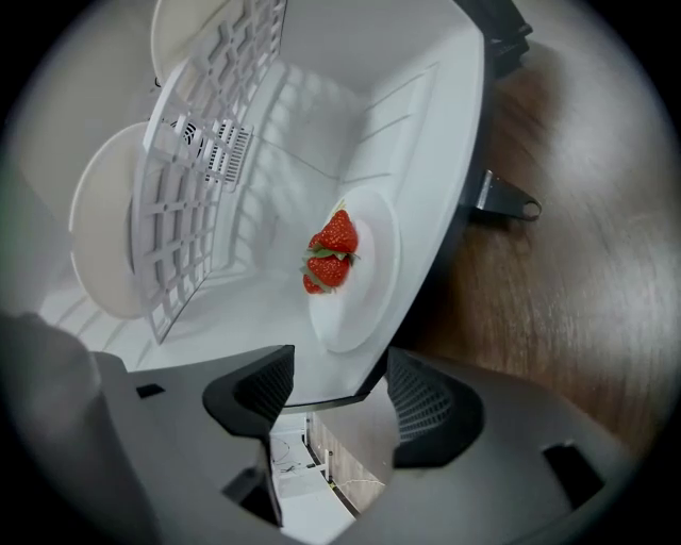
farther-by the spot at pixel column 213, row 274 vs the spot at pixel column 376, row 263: 0.079 m
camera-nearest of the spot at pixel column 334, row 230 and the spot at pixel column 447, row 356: The spot at pixel column 447, row 356
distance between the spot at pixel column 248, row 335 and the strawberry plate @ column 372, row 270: 0.136 m
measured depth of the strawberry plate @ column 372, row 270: 0.130 m
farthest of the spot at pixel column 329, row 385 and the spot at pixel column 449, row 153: The spot at pixel column 329, row 385
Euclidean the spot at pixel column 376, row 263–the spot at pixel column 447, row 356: 0.100 m
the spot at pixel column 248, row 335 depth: 0.142 m
